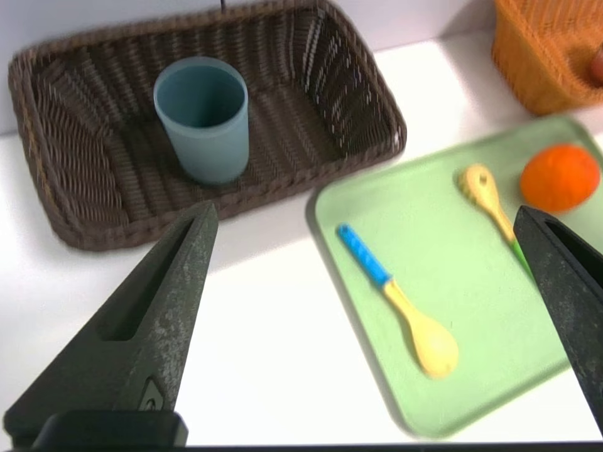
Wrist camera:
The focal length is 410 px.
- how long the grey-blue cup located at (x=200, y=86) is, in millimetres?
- 114 millimetres
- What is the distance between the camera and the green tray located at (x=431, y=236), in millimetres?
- 442 millimetres
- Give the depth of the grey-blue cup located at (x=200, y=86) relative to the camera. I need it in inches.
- 14 inches
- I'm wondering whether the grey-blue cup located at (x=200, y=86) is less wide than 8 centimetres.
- yes
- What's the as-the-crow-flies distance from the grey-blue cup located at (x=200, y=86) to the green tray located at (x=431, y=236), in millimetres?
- 274 millimetres
